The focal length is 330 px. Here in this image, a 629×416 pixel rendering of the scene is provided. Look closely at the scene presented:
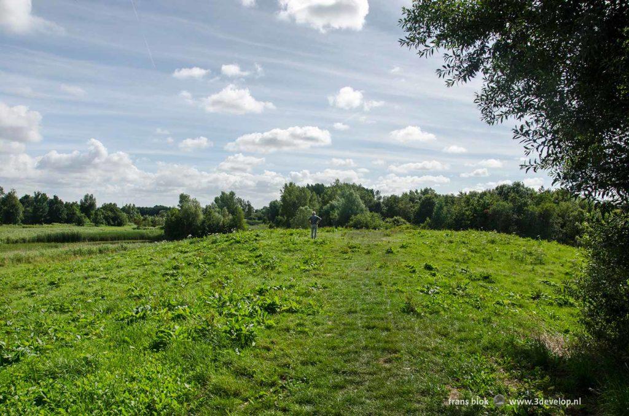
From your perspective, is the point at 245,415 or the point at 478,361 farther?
the point at 478,361

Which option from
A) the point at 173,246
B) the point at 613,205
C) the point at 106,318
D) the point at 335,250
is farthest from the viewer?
the point at 173,246

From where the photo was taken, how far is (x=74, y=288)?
54.5 ft

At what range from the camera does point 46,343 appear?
9039mm

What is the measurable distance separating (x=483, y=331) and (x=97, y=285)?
1747 cm

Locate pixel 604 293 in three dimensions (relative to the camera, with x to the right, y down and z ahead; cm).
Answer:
(606, 179, 698)

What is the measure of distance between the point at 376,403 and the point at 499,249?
2164 cm

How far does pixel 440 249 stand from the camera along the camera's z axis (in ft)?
76.7

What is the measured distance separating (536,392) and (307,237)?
23172 mm

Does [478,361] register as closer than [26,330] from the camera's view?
Yes

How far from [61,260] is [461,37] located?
134 ft

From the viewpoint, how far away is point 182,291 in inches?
567

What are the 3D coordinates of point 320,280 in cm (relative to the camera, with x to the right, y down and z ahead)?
(26, 331, 1520)

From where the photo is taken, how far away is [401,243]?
84.7 ft

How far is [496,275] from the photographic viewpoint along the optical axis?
16.5 metres

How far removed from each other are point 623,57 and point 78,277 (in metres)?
24.3

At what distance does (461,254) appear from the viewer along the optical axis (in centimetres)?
2175

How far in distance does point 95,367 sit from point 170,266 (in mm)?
13085

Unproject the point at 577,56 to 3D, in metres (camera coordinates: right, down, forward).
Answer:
(4.32, -2.49, 5.49)

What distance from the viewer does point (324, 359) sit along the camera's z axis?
7.71m

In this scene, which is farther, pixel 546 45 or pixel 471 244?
pixel 471 244

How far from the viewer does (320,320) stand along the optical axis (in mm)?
10172

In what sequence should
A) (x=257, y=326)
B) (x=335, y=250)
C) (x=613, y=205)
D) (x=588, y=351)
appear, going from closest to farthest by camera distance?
(x=613, y=205) < (x=588, y=351) < (x=257, y=326) < (x=335, y=250)
